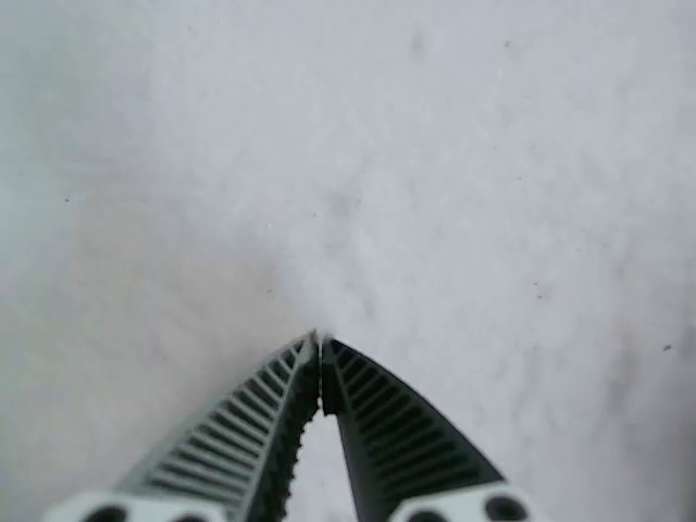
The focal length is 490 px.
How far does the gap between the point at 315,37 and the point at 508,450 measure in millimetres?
145

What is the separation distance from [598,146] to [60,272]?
7.03 inches

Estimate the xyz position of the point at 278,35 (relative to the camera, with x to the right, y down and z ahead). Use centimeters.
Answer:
(-2.3, -7.6, 16.5)

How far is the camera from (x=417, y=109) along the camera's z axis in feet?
0.525

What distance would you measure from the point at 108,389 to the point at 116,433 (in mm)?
14

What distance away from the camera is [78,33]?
0.169m

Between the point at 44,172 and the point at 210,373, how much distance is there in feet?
0.290

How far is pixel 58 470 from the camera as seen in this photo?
157 millimetres

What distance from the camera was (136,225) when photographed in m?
0.162

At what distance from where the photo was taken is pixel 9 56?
17.0 centimetres

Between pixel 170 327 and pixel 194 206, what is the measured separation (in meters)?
0.040

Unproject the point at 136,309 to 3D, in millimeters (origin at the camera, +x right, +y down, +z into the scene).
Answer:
(-69, 15, 160)

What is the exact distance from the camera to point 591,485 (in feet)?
0.483

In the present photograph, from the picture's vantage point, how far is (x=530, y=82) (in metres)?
0.158

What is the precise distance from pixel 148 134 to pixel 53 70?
0.041 meters

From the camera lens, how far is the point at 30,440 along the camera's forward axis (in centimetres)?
15.9

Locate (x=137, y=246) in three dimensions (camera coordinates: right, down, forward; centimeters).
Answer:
(-6.9, -0.5, 16.2)

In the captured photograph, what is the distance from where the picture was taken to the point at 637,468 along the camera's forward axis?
5.78 inches
